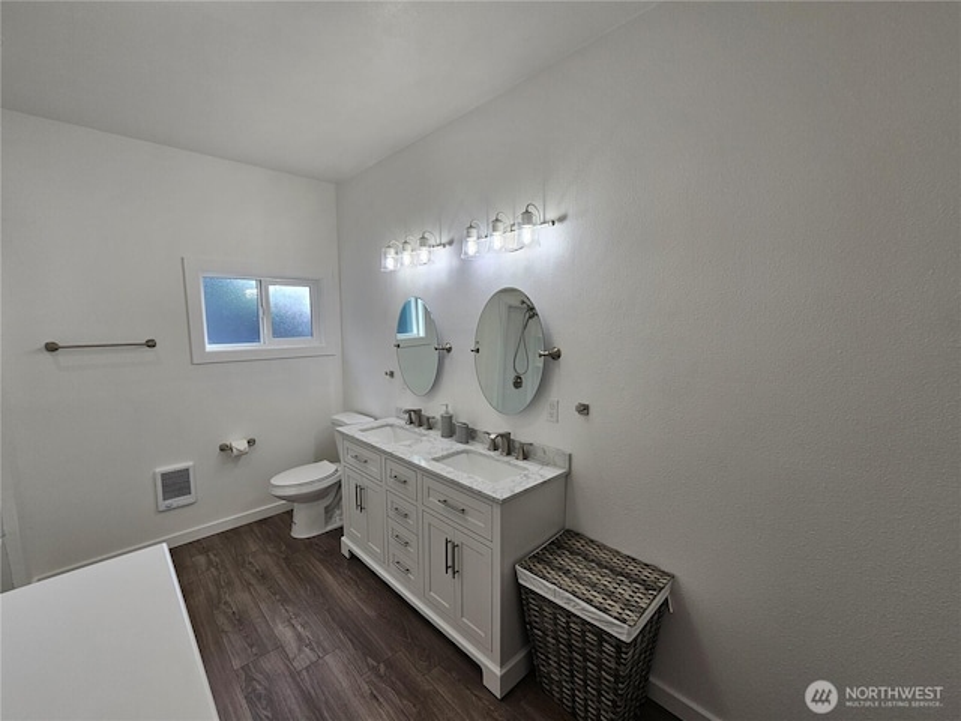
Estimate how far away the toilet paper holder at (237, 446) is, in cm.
282.6
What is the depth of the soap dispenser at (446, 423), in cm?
236.5
